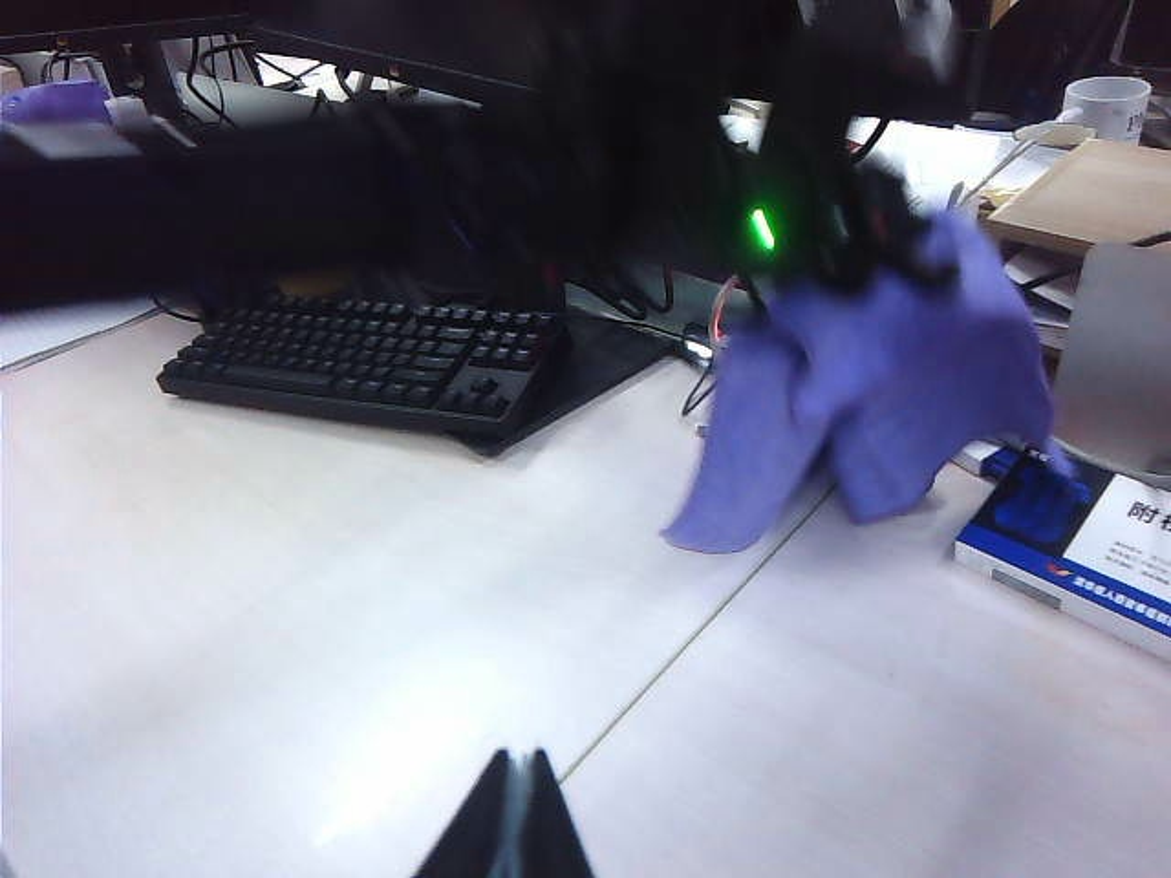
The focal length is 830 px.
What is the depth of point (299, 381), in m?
0.704
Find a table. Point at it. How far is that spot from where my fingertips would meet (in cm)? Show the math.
Where the fingertips would meet: pixel (518, 760), depth ≈ 9.6 cm
Table: pixel (277, 606), depth ≈ 54.8 cm
Ahead = object depth - fingertip depth = 54.8 - 9.6 = 45.2 cm
Right of the fingertips ≈ -20.0 cm
Down from the fingertips ≈ 7.4 cm
Distance = √(ahead² + right² + down²) = √(45.2² + (-20.0)² + 7.4²) = 50.0 cm
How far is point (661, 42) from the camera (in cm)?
29.0
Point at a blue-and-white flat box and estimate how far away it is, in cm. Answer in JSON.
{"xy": [1080, 551], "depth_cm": 48.0}
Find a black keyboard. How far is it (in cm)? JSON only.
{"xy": [368, 357], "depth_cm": 71.4}
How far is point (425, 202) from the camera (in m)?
0.289
